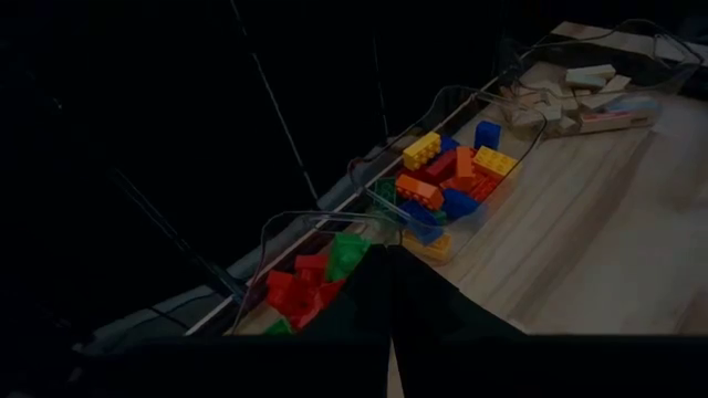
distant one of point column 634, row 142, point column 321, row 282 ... Point column 634, row 142
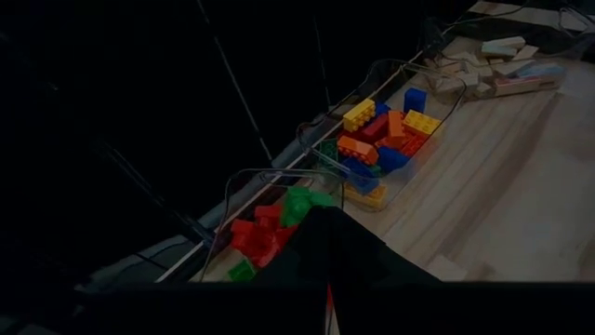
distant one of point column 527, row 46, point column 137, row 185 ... Point column 137, row 185
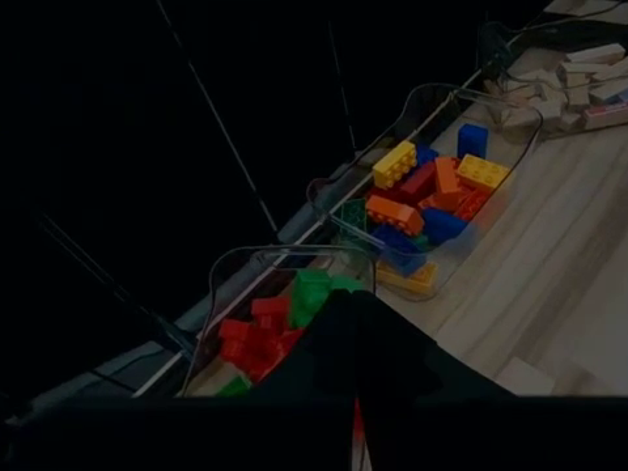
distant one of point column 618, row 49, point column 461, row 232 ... Point column 618, row 49
